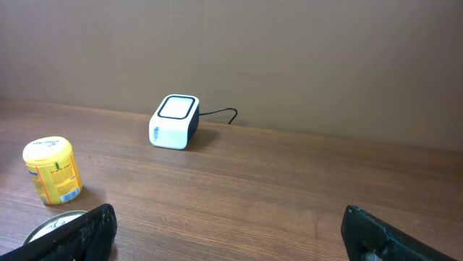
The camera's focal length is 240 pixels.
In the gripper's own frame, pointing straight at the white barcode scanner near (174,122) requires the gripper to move down.
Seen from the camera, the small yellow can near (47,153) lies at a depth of 326 millimetres.
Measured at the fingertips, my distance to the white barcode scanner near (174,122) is 431 millimetres.
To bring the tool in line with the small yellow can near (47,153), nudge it left.
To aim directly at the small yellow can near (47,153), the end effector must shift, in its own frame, down.
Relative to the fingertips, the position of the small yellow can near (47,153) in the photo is higher.
